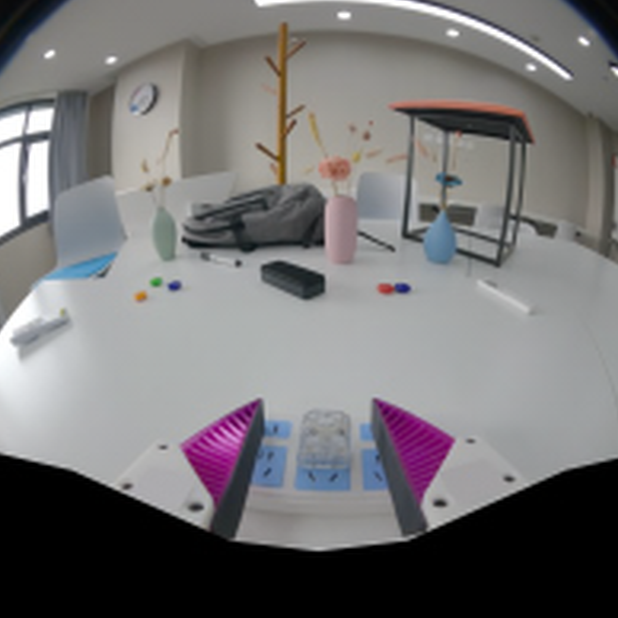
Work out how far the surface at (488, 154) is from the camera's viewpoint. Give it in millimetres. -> 2200 millimetres
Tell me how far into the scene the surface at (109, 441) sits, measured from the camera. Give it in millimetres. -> 199 millimetres
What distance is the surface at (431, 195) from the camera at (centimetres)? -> 253.3 centimetres
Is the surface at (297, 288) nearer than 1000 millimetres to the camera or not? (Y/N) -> Y
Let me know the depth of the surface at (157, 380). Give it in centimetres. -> 29.0 centimetres
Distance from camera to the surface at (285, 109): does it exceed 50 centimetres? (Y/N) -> Y
